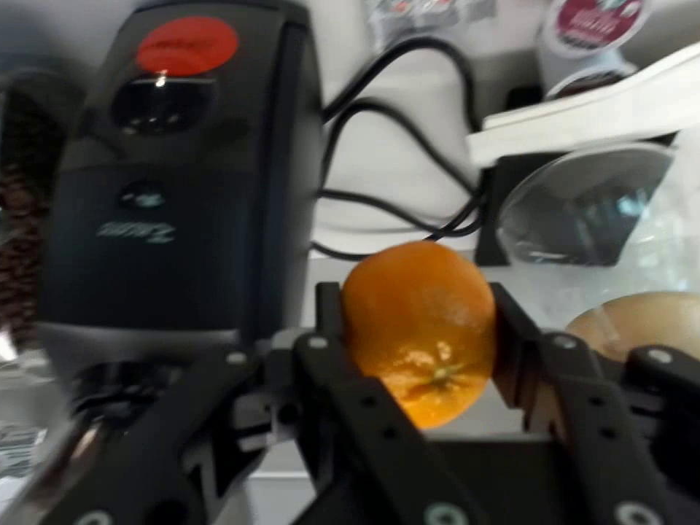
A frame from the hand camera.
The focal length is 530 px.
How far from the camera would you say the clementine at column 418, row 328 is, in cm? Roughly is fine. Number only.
14

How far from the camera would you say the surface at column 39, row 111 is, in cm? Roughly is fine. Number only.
31

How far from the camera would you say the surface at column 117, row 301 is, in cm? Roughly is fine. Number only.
21

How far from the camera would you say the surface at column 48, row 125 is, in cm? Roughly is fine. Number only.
31

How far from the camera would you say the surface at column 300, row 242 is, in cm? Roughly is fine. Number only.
28

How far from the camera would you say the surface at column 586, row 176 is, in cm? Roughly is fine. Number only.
37

